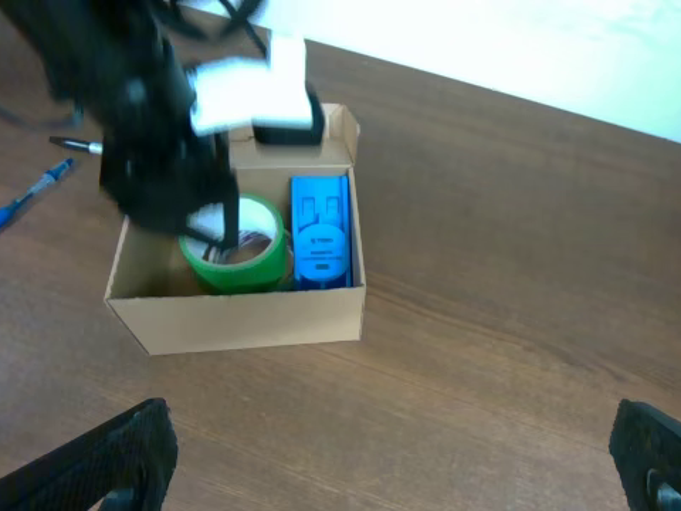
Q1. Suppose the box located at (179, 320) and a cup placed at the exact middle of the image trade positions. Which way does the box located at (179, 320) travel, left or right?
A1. right

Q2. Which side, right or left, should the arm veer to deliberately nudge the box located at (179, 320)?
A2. left

